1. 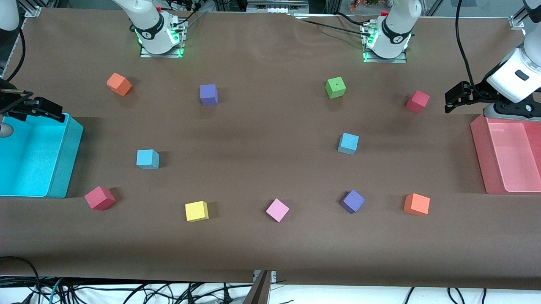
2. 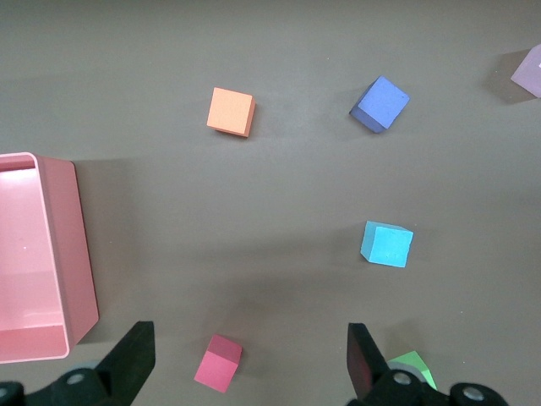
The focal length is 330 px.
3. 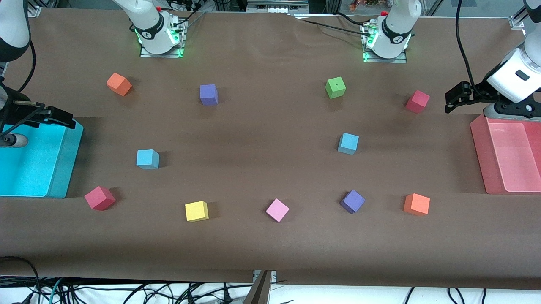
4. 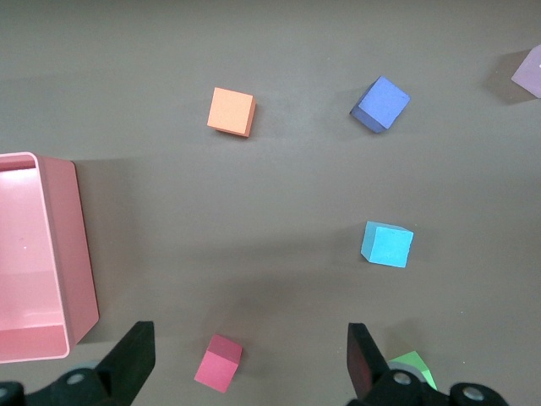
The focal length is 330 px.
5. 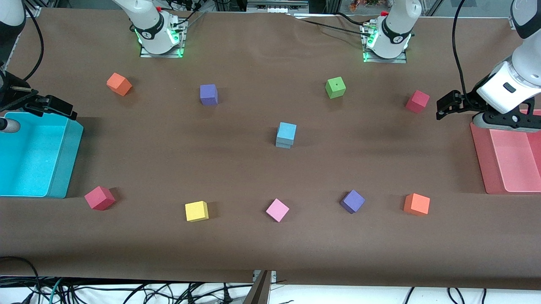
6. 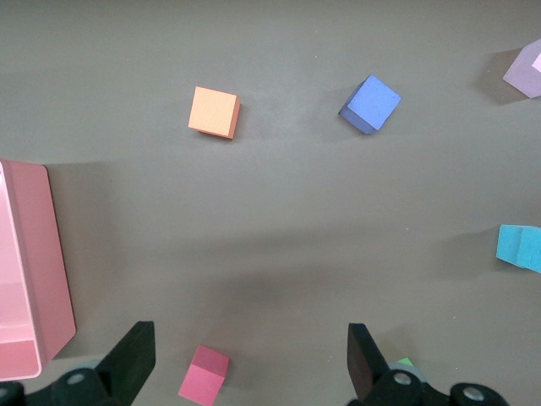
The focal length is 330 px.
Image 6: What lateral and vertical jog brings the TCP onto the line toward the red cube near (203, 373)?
The in-plane displacement between the gripper axis and the red cube near (203, 373) amounts to 10.0 cm to the left and 23.2 cm down.
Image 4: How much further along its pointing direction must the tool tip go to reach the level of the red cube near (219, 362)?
The forward offset of the red cube near (219, 362) from the gripper's fingertips along the gripper's pointing direction is 36.0 cm.
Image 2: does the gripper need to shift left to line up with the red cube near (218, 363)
yes
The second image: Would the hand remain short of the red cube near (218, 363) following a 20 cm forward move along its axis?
yes
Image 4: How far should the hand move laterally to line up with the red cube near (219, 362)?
Measured sideways from the fingers, the position of the red cube near (219, 362) is 7.8 cm to the left.
